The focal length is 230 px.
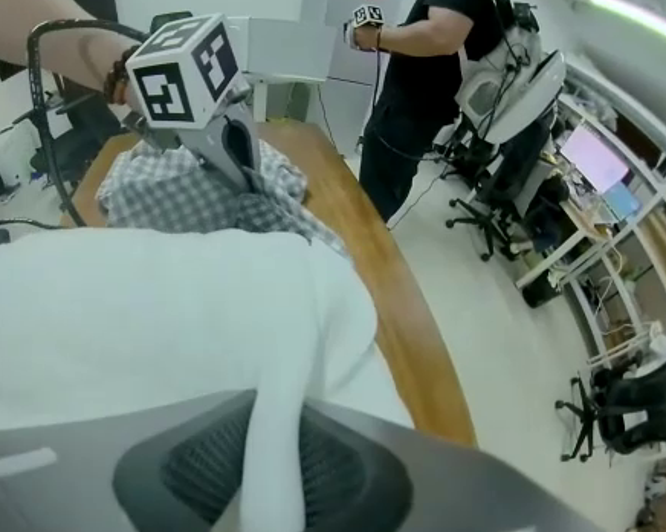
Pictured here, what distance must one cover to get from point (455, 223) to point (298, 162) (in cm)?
168.3

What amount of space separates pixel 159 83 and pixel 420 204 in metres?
1.897

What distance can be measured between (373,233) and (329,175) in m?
0.158

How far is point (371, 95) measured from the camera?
1.506 metres

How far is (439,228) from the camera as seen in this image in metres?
1.686

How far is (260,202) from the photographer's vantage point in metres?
0.296

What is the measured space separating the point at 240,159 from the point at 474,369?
1.381 m

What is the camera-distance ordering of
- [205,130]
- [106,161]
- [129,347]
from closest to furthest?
[129,347], [205,130], [106,161]

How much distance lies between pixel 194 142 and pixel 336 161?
1.122ft

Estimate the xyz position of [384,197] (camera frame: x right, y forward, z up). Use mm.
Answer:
(217, 972, 280)

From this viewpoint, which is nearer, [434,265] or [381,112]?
[381,112]

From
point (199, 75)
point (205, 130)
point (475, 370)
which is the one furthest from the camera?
point (475, 370)

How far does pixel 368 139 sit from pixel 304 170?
1.674ft

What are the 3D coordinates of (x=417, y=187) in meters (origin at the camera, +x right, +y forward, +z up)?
(0.730, 1.956, 0.660)

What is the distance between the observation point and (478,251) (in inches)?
66.05

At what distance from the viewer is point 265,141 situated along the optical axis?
1.602ft

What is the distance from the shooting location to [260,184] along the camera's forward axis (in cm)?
29.4

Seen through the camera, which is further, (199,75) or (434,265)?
(434,265)

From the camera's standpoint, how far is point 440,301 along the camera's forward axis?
130.0 centimetres

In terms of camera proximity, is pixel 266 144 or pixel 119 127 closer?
pixel 266 144

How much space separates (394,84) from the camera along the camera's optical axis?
0.673 metres

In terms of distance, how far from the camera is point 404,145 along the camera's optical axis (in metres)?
0.803

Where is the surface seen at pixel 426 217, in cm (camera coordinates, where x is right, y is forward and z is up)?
(69.8, 172.3, 35.3)
